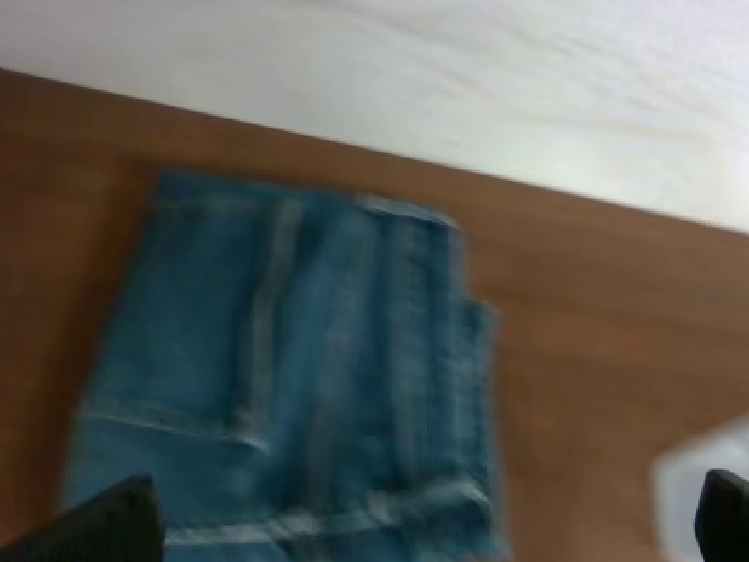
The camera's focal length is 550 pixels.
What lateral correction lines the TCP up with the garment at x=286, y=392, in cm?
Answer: It comes to 7.7 centimetres left.
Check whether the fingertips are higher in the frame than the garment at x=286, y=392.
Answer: No.
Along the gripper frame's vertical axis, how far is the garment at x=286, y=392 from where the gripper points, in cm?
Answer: Shift 9.7 centimetres down.
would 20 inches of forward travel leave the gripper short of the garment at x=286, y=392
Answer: no
